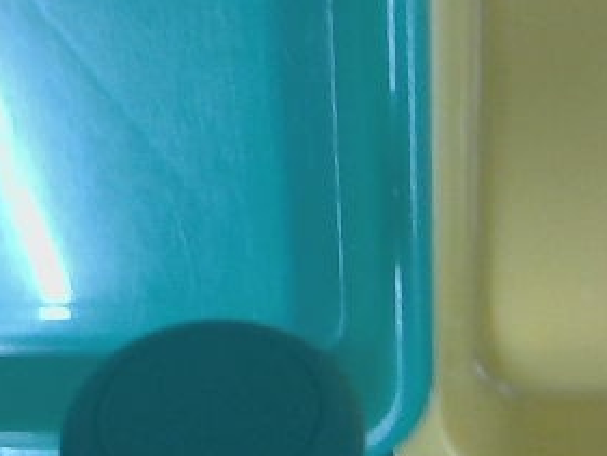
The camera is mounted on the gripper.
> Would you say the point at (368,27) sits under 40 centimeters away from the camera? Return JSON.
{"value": true}
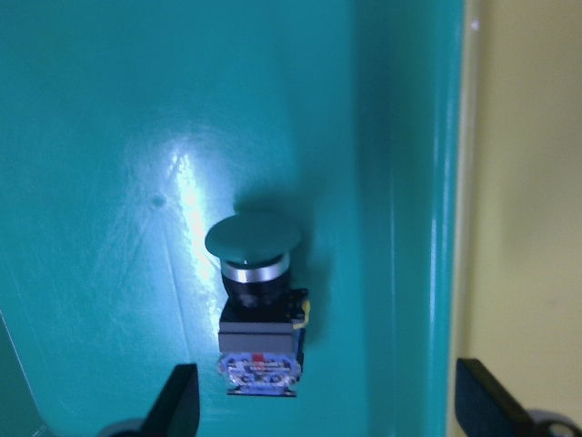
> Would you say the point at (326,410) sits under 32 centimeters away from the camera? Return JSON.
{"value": true}
